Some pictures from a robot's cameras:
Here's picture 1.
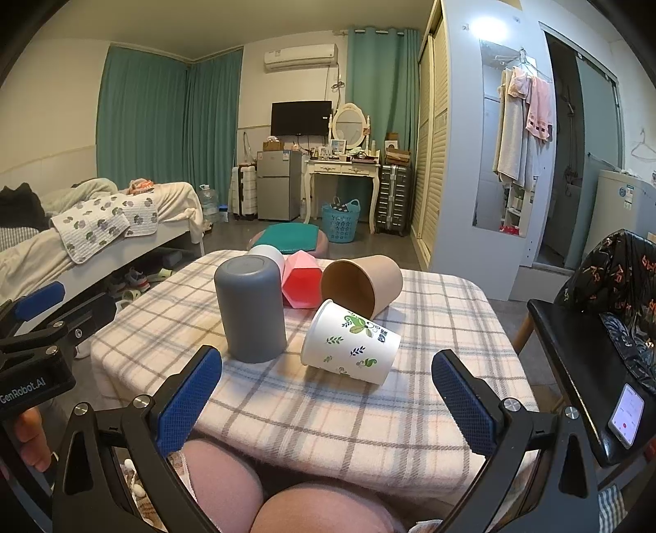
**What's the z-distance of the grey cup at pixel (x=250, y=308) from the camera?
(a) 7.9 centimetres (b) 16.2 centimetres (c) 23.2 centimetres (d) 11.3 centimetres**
(c) 23.2 centimetres

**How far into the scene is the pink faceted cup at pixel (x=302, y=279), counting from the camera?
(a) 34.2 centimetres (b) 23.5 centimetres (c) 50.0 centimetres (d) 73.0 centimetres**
(a) 34.2 centimetres

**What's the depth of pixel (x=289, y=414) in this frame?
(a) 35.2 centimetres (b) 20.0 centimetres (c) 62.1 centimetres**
(b) 20.0 centimetres

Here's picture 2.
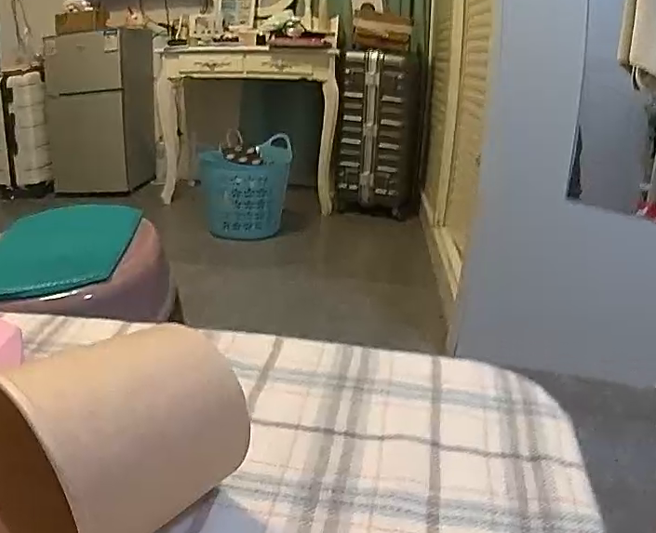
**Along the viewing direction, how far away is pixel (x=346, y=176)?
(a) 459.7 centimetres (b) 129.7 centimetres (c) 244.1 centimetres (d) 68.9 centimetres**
(c) 244.1 centimetres

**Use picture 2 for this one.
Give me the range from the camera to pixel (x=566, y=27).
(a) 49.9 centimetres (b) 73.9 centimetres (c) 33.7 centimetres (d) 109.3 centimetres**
(d) 109.3 centimetres

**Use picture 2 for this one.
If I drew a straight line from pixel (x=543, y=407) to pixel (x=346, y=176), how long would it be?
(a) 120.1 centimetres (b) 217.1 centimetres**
(b) 217.1 centimetres

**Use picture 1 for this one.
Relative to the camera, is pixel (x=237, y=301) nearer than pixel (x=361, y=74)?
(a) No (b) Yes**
(b) Yes

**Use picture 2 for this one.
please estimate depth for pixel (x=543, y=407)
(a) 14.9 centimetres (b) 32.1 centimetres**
(b) 32.1 centimetres

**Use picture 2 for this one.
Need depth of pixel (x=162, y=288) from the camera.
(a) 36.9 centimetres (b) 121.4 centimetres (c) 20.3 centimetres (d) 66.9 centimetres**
(d) 66.9 centimetres

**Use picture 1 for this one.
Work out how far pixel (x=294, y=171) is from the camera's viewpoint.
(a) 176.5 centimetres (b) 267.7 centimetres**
(b) 267.7 centimetres

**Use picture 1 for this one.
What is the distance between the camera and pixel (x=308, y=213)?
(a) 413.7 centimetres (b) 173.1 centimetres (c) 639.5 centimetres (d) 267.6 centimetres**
(d) 267.6 centimetres

